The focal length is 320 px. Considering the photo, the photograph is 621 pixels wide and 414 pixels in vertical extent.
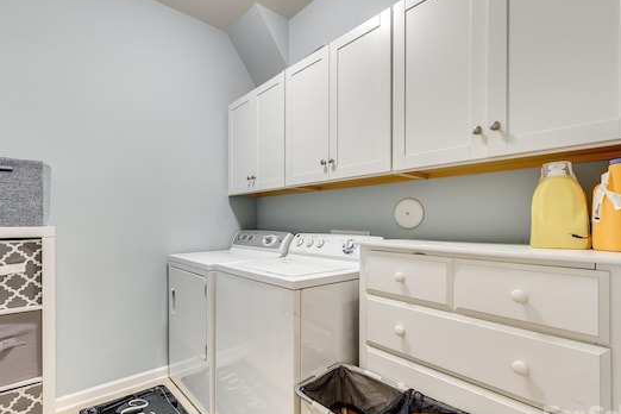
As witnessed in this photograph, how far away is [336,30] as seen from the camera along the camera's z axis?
221 cm

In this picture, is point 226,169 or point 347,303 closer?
point 347,303

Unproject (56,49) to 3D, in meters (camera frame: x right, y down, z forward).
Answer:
(-1.52, -0.93, 1.80)

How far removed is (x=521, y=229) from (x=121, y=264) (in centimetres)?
225

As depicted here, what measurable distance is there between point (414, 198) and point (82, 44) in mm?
2206

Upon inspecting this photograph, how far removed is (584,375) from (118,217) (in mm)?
2320

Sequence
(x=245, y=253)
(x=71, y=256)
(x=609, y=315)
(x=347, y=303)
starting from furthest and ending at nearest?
(x=245, y=253) > (x=71, y=256) > (x=347, y=303) > (x=609, y=315)

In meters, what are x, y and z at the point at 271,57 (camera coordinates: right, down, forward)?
(-0.32, -1.18, 2.54)

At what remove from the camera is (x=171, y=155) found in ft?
7.42

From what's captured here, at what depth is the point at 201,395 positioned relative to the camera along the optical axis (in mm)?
1758

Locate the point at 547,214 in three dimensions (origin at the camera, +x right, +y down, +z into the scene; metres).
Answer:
(0.80, 0.03, 1.15)

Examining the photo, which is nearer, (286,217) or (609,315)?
(609,315)

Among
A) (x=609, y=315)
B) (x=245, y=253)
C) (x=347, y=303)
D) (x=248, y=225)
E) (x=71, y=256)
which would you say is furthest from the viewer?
(x=248, y=225)

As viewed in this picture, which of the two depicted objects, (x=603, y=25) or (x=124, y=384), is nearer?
(x=603, y=25)

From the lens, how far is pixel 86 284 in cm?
184

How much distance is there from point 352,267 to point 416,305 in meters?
0.44

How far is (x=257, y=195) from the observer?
2.73 meters

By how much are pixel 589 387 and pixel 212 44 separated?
9.40ft

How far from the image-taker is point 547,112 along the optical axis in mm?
1152

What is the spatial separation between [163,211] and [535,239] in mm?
2122

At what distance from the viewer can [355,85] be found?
66.8 inches

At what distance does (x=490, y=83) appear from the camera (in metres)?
1.25

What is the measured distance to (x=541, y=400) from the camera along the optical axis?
0.94 meters
